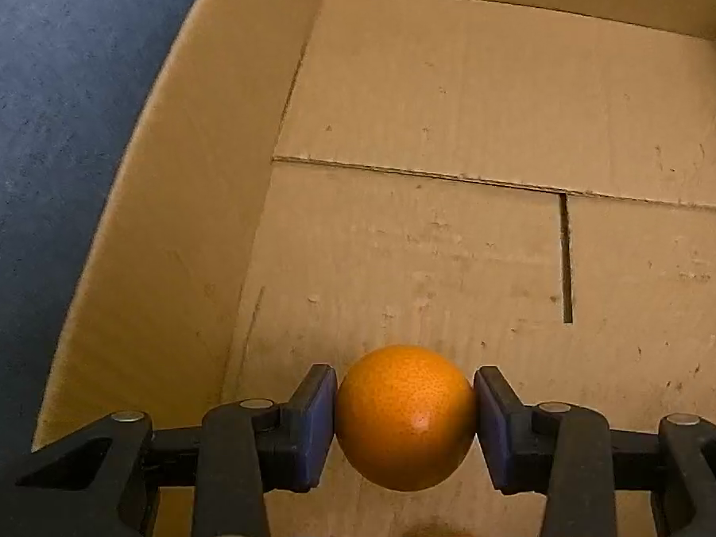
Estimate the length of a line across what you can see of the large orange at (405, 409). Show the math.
Actual span ≈ 3.4 cm
Endpoints: (405, 345), (405, 490)
Span in the image = 490 - 345 = 145 px
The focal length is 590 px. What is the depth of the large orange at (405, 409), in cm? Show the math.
Depth = focal length * actual span / span in the image = 590 * 3.4 / 145 = 13.8 cm
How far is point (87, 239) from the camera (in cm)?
18.0
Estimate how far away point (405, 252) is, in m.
0.247
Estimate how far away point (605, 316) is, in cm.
23.5
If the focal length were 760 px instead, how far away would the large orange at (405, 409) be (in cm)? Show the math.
Depth = focal length * actual span / span in the image = 760 * 3.4 / 145 = 17.8 cm
